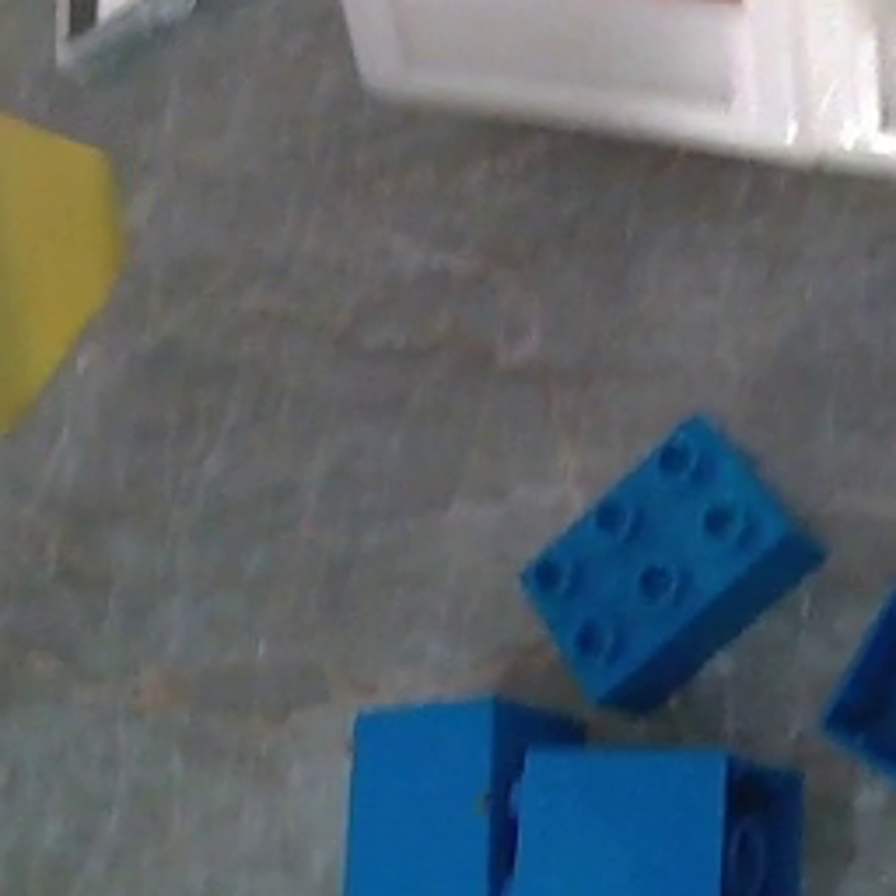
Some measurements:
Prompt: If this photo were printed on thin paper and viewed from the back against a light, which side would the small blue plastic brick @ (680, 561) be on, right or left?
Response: left

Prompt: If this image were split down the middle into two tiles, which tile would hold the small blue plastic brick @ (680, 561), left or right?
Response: right

